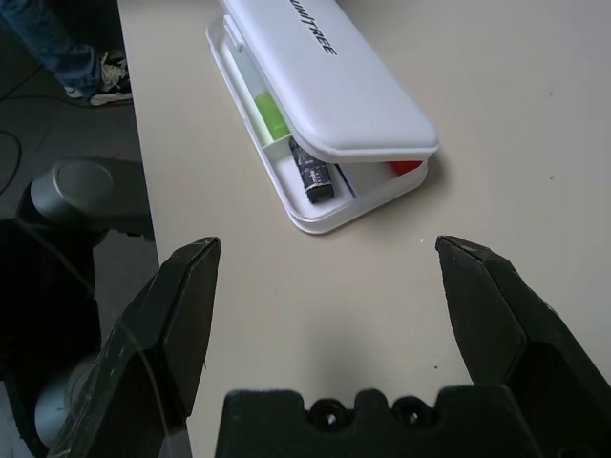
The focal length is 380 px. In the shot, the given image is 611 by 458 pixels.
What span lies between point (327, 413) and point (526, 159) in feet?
0.652

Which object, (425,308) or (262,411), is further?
(425,308)

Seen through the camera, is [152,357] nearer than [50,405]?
Yes

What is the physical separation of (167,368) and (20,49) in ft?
6.923

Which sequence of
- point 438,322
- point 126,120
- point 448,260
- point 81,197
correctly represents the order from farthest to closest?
point 126,120 → point 81,197 → point 438,322 → point 448,260

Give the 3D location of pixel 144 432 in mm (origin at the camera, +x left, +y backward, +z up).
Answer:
(31, -75, -41)

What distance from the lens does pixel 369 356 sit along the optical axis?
0.596 feet

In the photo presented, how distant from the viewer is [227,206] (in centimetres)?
23.3

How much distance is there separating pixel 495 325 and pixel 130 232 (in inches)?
18.54

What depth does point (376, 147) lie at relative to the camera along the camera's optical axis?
180 millimetres

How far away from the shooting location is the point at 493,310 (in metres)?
0.089

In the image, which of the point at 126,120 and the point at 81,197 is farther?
the point at 126,120

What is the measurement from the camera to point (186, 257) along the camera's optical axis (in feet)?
0.336

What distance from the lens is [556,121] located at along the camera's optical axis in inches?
8.25

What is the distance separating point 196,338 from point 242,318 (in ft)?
0.356

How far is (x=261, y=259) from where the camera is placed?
0.215 metres

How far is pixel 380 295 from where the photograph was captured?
19.2cm

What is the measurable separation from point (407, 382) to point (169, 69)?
275 mm

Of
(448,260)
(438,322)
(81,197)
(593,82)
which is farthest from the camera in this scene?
(81,197)

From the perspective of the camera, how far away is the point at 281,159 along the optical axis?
9.25 inches

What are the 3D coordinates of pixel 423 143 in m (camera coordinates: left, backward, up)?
(-0.063, -0.189, 0.042)

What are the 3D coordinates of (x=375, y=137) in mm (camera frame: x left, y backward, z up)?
(-37, -180, 43)

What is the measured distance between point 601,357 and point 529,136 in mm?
118
